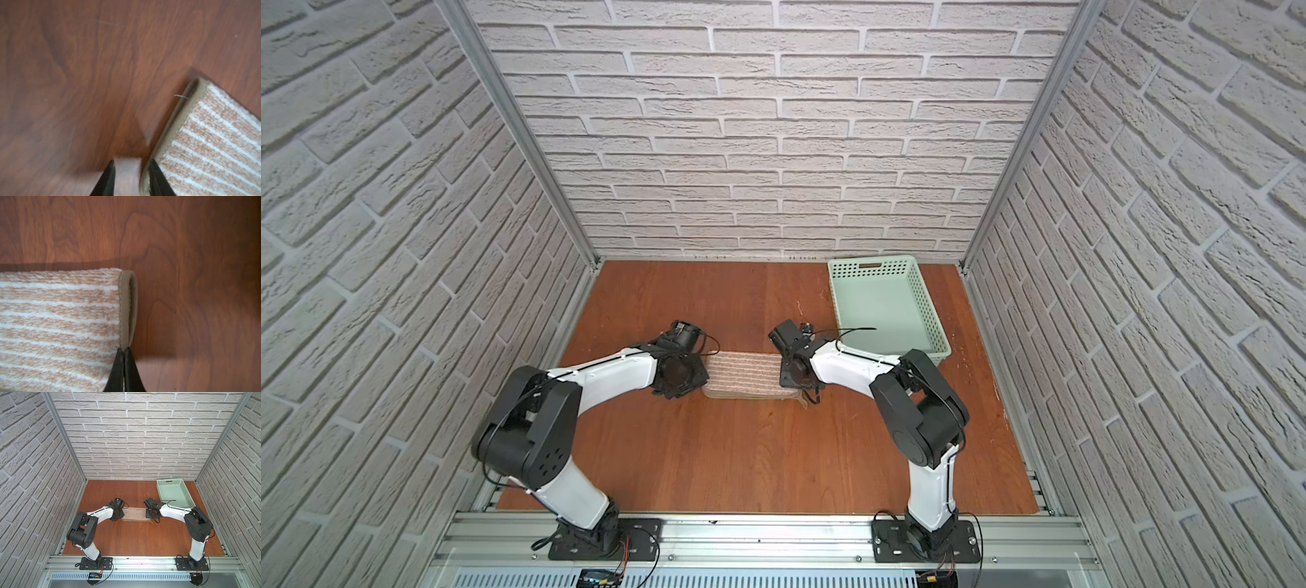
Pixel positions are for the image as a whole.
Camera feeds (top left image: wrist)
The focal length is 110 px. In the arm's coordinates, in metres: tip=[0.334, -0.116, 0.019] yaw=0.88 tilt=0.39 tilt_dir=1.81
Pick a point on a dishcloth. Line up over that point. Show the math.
Dishcloth: at (225, 144)
Where the gripper would land: (131, 157)
Error right in the picture: about 0.094 m
Error up in the picture: about 0.005 m
Picture right, in the arm's axes = (cos(yaw), sin(yaw)) = (cos(0.88), sin(0.88)) = (0.637, 0.771)
Picture up, in the arm's axes = (-sin(yaw), cos(yaw)) = (-0.771, 0.637)
Move = error right * picture right + error up * picture up = 0.094 * (0.637, 0.771) + 0.005 * (-0.771, 0.637) = (0.056, 0.076) m
Goal = tip + move = (0.334, -0.116) + (0.056, 0.076) = (0.390, -0.040) m
Length of the move = sqrt(0.056^2 + 0.076^2) = 0.094 m
Lined up before the move (within 0.02 m)? 0.094 >= 0.02, so no
